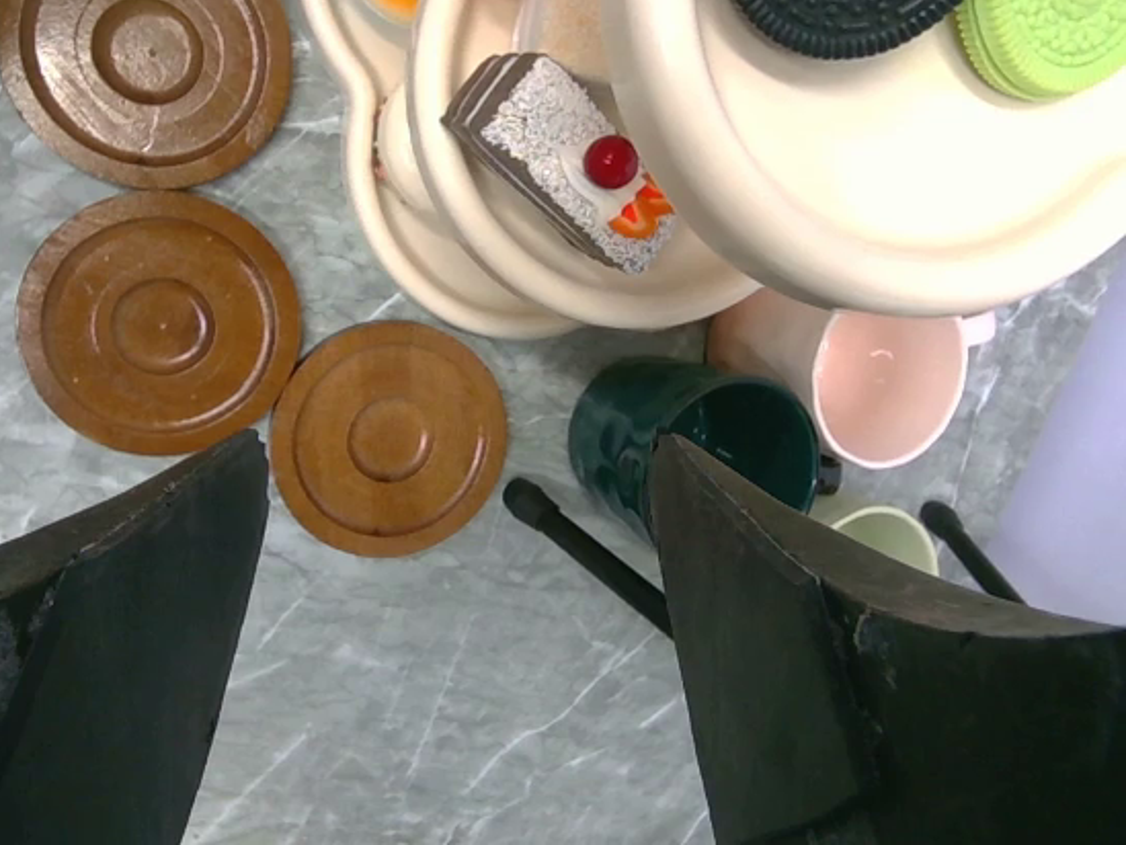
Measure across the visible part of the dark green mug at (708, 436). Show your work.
Real span ≈ 10.9 cm
Edges: (571, 462), (808, 418)
Span in the image = √((808 - 571)² + (462 - 418)²) = 241 px
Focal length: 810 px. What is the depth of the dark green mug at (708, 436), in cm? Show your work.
Depth = focal length · real span / span in the image = 810 · 10.9 / 241 = 36.6 cm
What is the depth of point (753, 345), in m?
0.381
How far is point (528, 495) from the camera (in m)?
0.399
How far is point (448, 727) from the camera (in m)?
0.407
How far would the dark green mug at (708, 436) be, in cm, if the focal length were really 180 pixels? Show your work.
Depth = focal length · real span / span in the image = 180 · 10.9 / 241 = 8.1 cm
